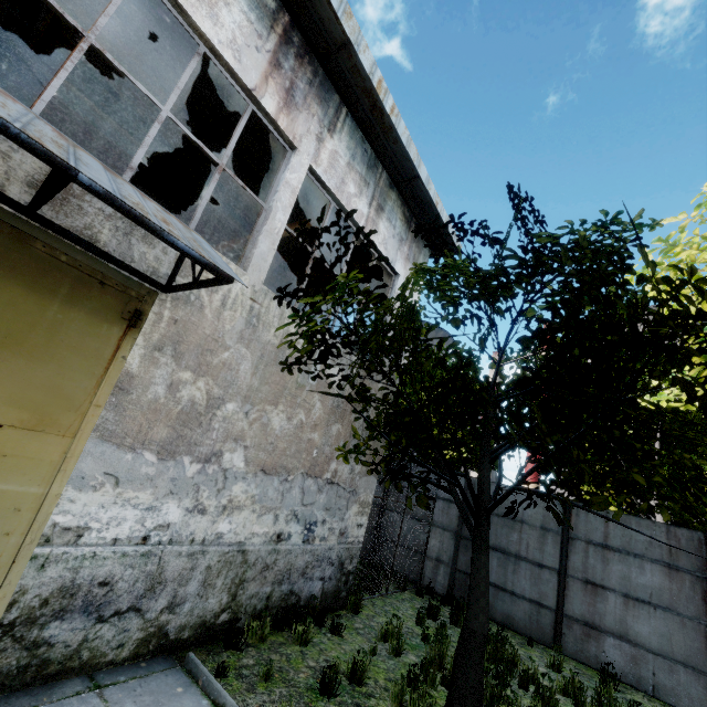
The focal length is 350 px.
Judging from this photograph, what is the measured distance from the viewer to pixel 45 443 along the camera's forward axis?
369 centimetres

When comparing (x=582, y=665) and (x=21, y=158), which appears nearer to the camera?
(x=21, y=158)

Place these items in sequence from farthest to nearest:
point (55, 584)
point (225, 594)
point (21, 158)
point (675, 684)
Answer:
point (675, 684)
point (225, 594)
point (55, 584)
point (21, 158)

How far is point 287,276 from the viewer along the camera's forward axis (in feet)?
46.3

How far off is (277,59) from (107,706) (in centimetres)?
908

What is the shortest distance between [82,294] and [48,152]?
5.87 feet

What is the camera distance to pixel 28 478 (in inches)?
141

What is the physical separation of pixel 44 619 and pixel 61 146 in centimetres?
467

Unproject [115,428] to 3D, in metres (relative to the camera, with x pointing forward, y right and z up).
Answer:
(4.22, -2.84, -0.89)

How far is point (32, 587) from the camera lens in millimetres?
3660

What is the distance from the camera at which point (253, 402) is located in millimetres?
5793

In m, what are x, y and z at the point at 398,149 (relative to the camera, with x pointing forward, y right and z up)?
(8.15, 1.03, 4.70)

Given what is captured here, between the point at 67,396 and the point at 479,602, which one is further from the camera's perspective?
the point at 479,602

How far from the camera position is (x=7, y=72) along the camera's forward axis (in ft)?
29.0

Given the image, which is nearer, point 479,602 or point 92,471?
point 92,471

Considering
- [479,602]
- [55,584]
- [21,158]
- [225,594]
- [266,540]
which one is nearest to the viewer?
[21,158]

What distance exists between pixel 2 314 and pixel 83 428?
1373 millimetres

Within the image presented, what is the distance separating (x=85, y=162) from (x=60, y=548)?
12.9ft

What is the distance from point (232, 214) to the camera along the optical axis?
12.3 m

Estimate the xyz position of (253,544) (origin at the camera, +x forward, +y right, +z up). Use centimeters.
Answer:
(588, -166, -317)

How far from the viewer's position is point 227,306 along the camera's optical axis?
5.36 metres

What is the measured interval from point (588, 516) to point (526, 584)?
2.57 m

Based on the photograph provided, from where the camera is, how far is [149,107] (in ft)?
29.6
